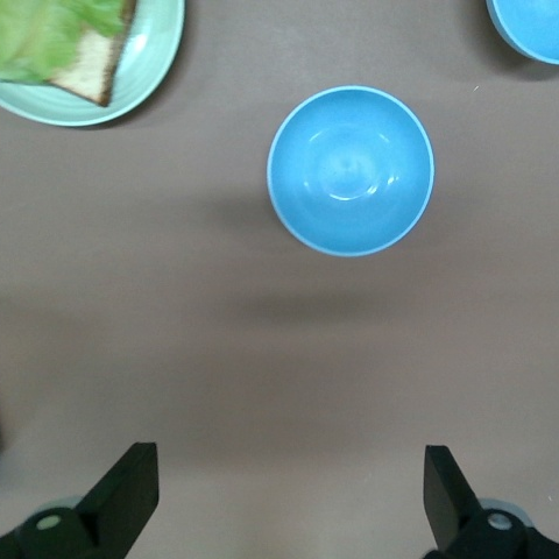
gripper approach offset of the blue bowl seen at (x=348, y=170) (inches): 9.9
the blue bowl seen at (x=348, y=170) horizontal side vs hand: right
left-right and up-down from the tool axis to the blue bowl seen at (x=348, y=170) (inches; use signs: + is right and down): [1.3, -5.6]
